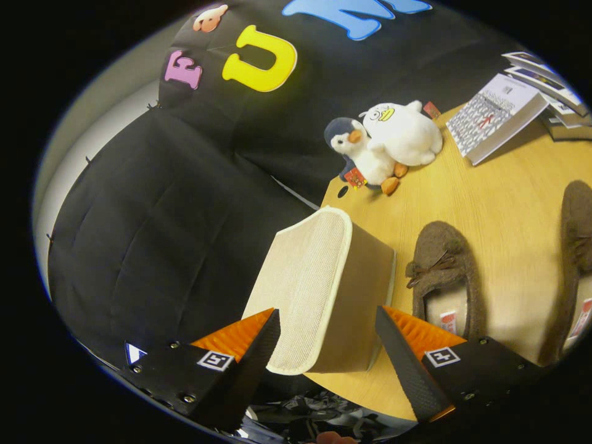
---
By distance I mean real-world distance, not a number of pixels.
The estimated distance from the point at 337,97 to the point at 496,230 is 23.4 inches.
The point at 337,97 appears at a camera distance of 20.2 inches.
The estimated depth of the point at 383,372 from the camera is 7.3 inches.
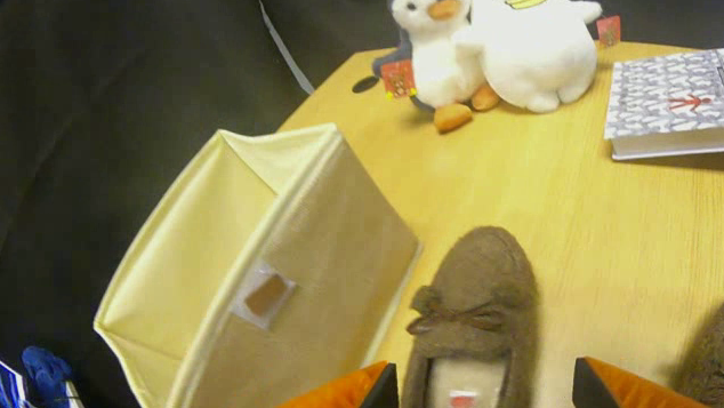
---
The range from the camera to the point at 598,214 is 11.2 inches.
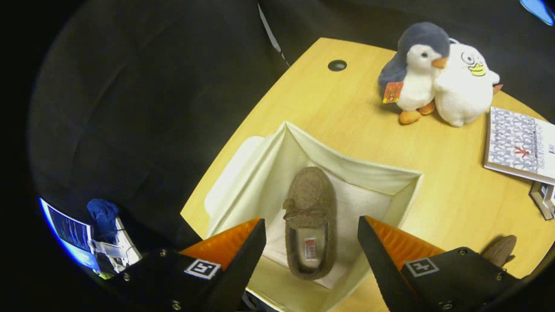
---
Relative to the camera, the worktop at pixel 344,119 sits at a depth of 16.3 inches.
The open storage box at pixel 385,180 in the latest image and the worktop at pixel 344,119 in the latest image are 9.2 inches apart.
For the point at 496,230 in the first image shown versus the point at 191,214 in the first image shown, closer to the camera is the point at 496,230 in the first image shown.
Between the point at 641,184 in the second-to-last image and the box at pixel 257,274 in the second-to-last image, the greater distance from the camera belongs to the point at 641,184 in the second-to-last image.
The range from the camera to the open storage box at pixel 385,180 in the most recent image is 8.8 inches.
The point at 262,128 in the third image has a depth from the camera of 19.2 inches.
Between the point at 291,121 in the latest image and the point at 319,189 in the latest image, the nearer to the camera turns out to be the point at 319,189 in the latest image.
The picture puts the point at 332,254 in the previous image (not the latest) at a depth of 10.3 inches.
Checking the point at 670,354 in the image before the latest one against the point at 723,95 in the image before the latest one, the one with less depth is the point at 670,354 in the image before the latest one.
